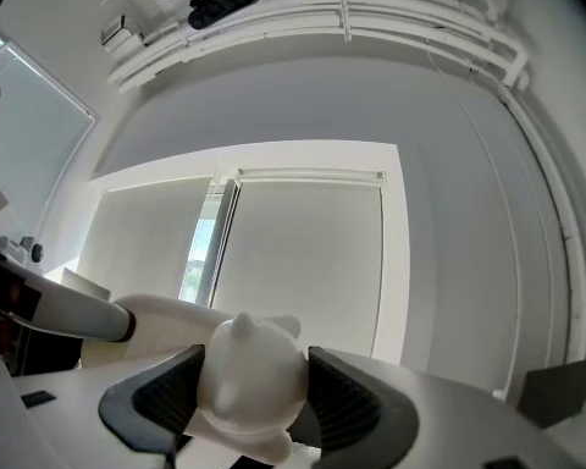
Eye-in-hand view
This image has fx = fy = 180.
**Question:** The surface at (x=286, y=209) farther than the surface at (x=233, y=354) by?
Options: 524 mm | 341 mm | 223 mm | 804 mm
**Answer:** 804 mm

**Question:** Report the depth value at the surface at (x=130, y=254).
Options: 1301 mm | 834 mm | 535 mm
**Answer:** 834 mm

**Question:** Checking: how far is the surface at (x=311, y=296) from my camera right now?
Options: 720 mm | 89 mm | 178 mm | 358 mm
**Answer:** 720 mm

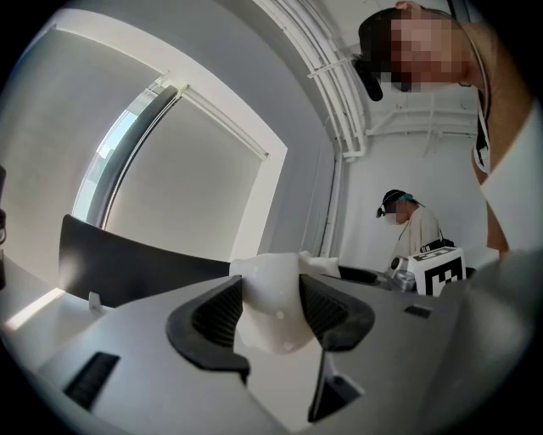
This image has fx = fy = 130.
**Question:** The surface at (x=301, y=217) farther than the surface at (x=252, y=118) by?
Options: 1371 mm | 421 mm | 925 mm | 624 mm
**Answer:** 421 mm

**Question:** Report the depth value at the surface at (x=207, y=214).
Options: 986 mm | 318 mm | 676 mm | 464 mm
**Answer:** 676 mm

**Question:** Checking: how far is the surface at (x=160, y=146) from my camera right now?
Options: 458 mm | 2043 mm | 217 mm | 968 mm
**Answer:** 458 mm

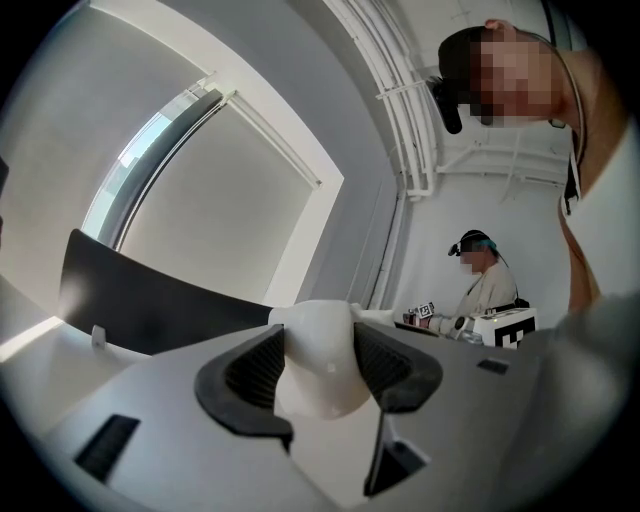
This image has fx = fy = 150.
**Question:** The surface at (x=202, y=221) farther than the surface at (x=263, y=351) by?
Options: 455 mm | 234 mm
**Answer:** 455 mm

**Question:** Report the depth value at the surface at (x=330, y=304).
Options: 199 mm | 99 mm
**Answer:** 99 mm

**Question:** Checking: how far is the surface at (x=351, y=301) from my camera right now?
Options: 5811 mm | 3414 mm | 2006 mm | 1178 mm
**Answer:** 1178 mm

